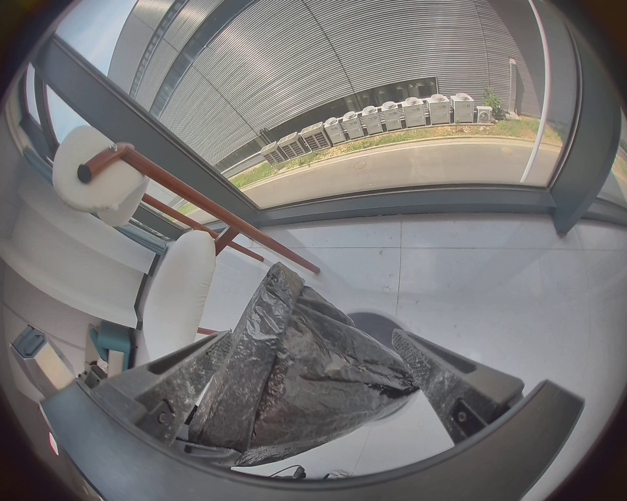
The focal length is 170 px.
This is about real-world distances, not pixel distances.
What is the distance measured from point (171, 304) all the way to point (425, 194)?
82.0 centimetres

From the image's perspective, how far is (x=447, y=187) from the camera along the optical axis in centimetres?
49.1

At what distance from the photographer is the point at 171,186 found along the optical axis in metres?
0.25

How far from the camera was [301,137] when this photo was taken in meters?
0.51

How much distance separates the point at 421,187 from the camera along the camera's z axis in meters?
0.54

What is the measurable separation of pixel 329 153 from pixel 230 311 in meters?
0.88

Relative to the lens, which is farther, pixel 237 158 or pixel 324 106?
pixel 237 158

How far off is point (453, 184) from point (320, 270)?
1.996 ft

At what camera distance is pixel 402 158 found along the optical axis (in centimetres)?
47.6

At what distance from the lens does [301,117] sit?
0.44 meters

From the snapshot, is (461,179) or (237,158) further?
(237,158)

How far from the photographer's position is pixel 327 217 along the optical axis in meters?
0.75

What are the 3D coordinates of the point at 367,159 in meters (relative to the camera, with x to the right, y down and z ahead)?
(0.192, -0.317, 0.528)

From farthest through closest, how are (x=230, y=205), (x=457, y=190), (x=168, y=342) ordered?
1. (x=230, y=205)
2. (x=457, y=190)
3. (x=168, y=342)

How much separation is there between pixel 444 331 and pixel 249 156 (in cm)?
93.1

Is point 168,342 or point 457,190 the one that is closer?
point 168,342

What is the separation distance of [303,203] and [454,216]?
0.65m

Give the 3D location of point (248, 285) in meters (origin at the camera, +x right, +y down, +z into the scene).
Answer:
(-0.333, 0.174, 0.846)

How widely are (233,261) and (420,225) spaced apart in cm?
100.8

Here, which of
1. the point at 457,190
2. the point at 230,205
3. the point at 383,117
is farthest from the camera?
the point at 230,205

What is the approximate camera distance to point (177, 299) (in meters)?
0.29

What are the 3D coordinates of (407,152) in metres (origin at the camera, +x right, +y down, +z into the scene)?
(0.306, -0.318, 0.449)

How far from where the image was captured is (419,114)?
1.082 ft
